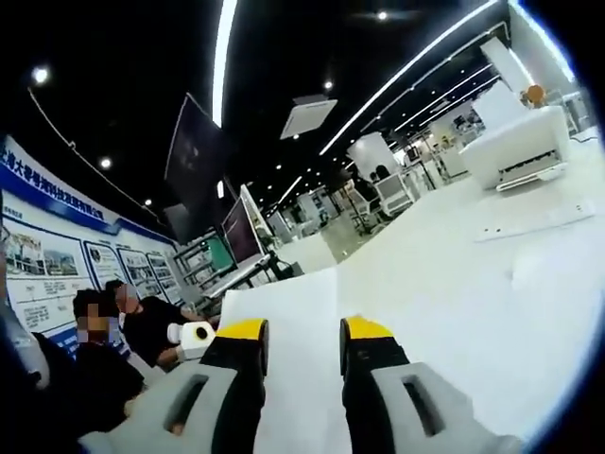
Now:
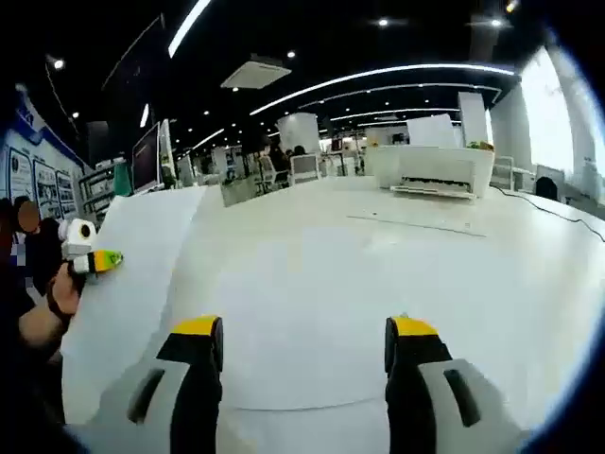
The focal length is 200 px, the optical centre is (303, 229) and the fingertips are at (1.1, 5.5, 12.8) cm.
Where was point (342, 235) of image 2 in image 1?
[480, 274]
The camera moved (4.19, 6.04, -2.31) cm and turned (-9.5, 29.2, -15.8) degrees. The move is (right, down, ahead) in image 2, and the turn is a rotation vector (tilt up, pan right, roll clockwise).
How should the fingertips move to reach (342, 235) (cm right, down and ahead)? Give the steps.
Match in image 1: (480, 274)
Lens distortion: too large to triangulate
Depth by eye ≈ 32.4 cm
Right of the camera ≈ 6.5 cm
Down from the camera ≈ 1.0 cm
From the fingertips = (right, down, depth) − fingertips = (6.5, 1.0, 32.4) − (1.1, 5.5, 12.8) = (5.4, -4.5, 19.6) cm
If I closed now, would that point be between the fingertips? no
